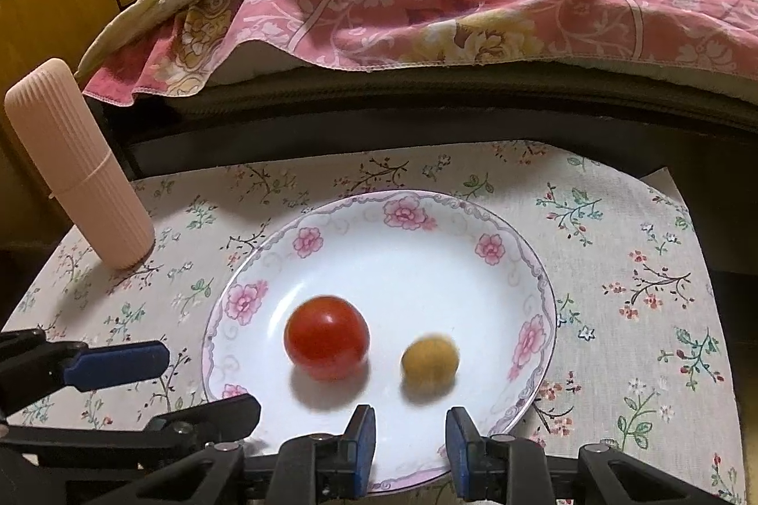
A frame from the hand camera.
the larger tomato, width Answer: 42 mm
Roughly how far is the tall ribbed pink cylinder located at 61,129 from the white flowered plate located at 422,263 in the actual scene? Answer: 274 mm
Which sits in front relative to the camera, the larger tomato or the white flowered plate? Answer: The larger tomato
